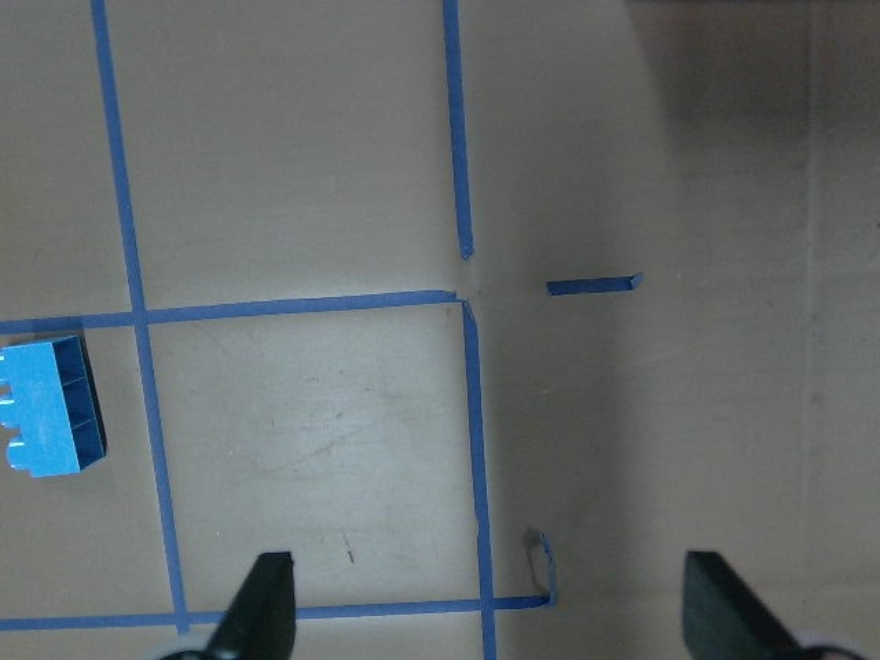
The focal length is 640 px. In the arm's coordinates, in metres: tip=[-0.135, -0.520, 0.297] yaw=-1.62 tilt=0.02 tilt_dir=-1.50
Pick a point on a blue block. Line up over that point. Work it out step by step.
Blue block: at (50, 406)
Going straight down, the gripper lands at: (454, 365)
Gap right in the picture ≈ -0.281 m
Gap up in the picture ≈ -0.018 m
Picture right, in the arm's axes = (cos(yaw), sin(yaw)) = (cos(-1.62), sin(-1.62)) = (-0.049, -0.999)
Picture up, in the arm's axes = (-sin(yaw), cos(yaw)) = (0.999, -0.049)
Move = gap right * picture right + gap up * picture up = -0.281 * (-0.049, -0.999) + (-0.018) * (0.999, -0.049) = (-0.004, 0.282) m
New position = tip + move = (-0.135, -0.520) + (-0.004, 0.282) = (-0.139, -0.238) m
Distance to move = sqrt((-0.004)^2 + 0.282^2) = 0.282 m
Lined up to begin with (within 0.02 m)? 0.282 >= 0.02, so no
